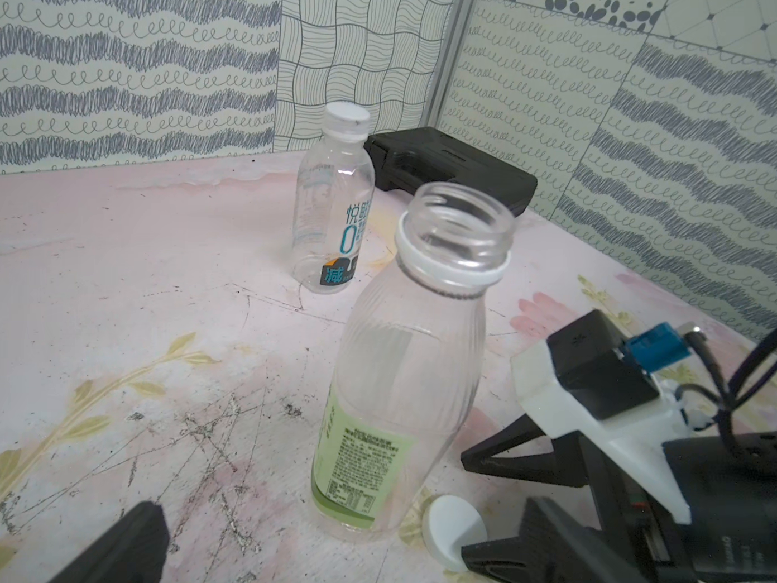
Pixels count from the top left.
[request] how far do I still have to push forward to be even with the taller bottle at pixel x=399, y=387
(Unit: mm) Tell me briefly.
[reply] The taller bottle: 55 mm.
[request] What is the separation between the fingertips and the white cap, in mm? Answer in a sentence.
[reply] The fingertips are 290 mm from the white cap.
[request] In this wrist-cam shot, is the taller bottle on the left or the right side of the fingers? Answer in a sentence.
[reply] I'm going with right.
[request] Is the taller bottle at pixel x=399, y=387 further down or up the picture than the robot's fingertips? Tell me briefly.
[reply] The taller bottle at pixel x=399, y=387 is further up in the picture.
